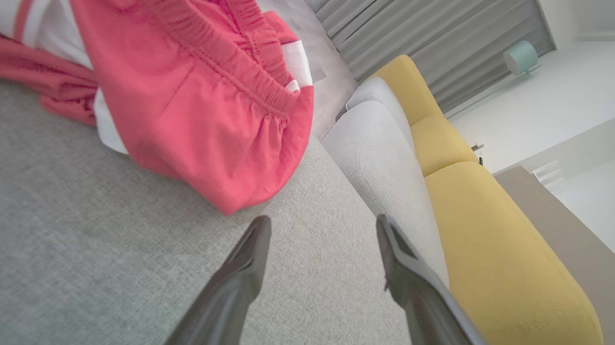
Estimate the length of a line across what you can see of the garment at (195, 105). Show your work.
Physical size ≈ 17.0 cm
Endpoints: (43, 105), (313, 105)
Apparent size = 313 − 43 = 270 px
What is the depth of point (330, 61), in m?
2.637
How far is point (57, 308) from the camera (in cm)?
9.6
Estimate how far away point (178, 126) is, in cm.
11.7
